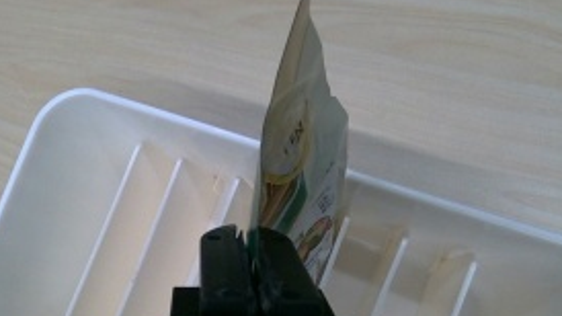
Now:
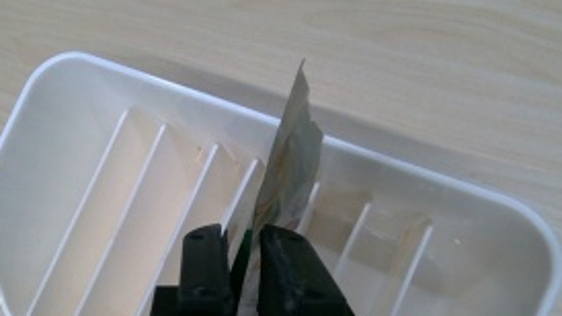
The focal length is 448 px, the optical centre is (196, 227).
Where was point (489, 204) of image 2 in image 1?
[546, 244]
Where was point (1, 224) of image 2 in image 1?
[13, 270]
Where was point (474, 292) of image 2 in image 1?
out of view
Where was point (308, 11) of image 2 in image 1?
[321, 25]
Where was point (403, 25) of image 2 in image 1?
[422, 37]
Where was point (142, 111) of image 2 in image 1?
[155, 145]
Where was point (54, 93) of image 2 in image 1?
[63, 130]
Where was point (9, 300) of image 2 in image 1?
out of view
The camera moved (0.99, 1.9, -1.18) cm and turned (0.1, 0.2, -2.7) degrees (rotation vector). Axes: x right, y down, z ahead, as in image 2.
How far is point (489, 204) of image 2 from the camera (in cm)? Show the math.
Same point in image 1: (546, 244)
Lens distortion: small
With the camera's turn undone = (546, 244) rotated by (-0.1, -0.2, 2.7) degrees = (542, 261)
Disparity in y = 261 - 204 = 57 px
Pixels from centre = 261 - 227 = 34 px
Depth = (focal length * move down - pixels from centre * move ahead) / disparity = (448 * 1.9 - 34 * (-1.18)) / 57 = (851.2 - (-40.12)) / 57 = 891.32 / 57 = 15.6 cm
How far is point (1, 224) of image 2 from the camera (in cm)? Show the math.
Same point in image 1: (13, 270)
Lens distortion: small
With the camera's turn undone = (13, 270) rotated by (-0.1, -0.2, 2.7) degrees = (9, 262)
Disparity in y = 262 - 224 = 38 px
Pixels from centre = 262 - 227 = 35 px
Depth = (focal length * move down - pixels from centre * move ahead) / disparity = (448 * 1.9 - 35 * (-1.18)) / 38 = (851.2 - (-41.3)) / 38 = 892.5 / 38 = 23.5 cm
